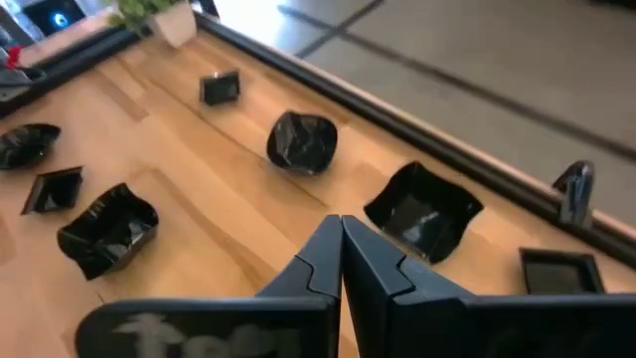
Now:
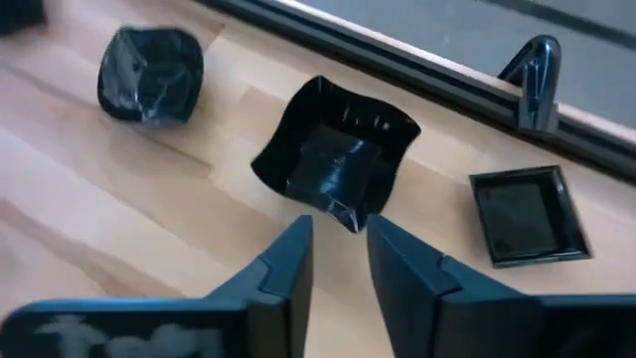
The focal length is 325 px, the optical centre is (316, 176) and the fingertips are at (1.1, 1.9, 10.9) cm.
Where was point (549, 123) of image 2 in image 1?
[584, 221]
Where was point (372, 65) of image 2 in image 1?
[454, 162]
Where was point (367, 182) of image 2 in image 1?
[439, 239]
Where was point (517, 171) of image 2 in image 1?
[558, 252]
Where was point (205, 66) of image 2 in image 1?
[337, 143]
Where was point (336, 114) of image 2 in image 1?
[423, 190]
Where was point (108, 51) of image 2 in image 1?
[279, 123]
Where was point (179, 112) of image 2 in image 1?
[314, 169]
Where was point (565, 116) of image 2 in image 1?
[599, 220]
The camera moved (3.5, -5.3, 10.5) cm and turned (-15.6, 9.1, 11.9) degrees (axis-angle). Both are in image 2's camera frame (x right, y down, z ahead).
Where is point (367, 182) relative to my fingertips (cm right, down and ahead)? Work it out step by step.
In image 1: (439, 239)
Lens distortion: small
Without the rotation = (439, 239) rotated by (15.6, -9.1, -11.9) degrees = (383, 129)
Parallax in y = 129 − 182 = -53 px
Pixels from centre = 129 − 176 = -47 px
Depth = (focal length × move down − pixels from centre × move ahead) ÷ parallax = (325 × (-5.3) − (-47) × 10.5) ÷ (-53) = (-1722.5 − (-493.5)) ÷ (-53) = -1229 ÷ (-53) = 23.2 cm
Right of the camera = (x − centre x) × depth ÷ focal length = (367 − 316) × 23.2 ÷ 325 = 3.6 cm
Down from the camera = (y − centre y) × depth ÷ focal length = (182 − 176) × 23.2 ÷ 325 = 0.4 cm
Offset = (right, down, depth) − fingertips = (3.6, 0.4, 23.2) − (1.1, 1.9, 10.9) = (2.5, -1.5, 12.3) cm
Between the fingers? no
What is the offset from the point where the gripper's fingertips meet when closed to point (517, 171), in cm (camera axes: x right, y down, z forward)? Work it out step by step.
In image 1: (558, 252)
Lens distortion: small
Without the rotation = (558, 252) rotated by (15.6, -9.1, -11.9) degrees = (485, 119)
Parallax in y = 119 − 171 = -52 px
Pixels from centre = 119 − 176 = -57 px
Depth = (focal length × move down − pixels from centre × move ahead) ÷ parallax = (325 × (-5.3) − (-57) × 10.5) ÷ (-52) = (-1722.5 − (-598.5)) ÷ (-52) = -1124 ÷ (-52) = 21.6 cm
Right of the camera = (x − centre x) × depth ÷ focal length = (517 − 316) × 21.6 ÷ 325 = 13.4 cm
Down from the camera = (y − centre y) × depth ÷ focal length = (171 − 176) × 21.6 ÷ 325 = -0.3 cm
Offset = (right, down, depth) − fingertips = (13.4, -0.3, 21.6) − (1.1, 1.9, 10.9) = (12.3, -2.2, 10.7) cm
Between the fingers? no
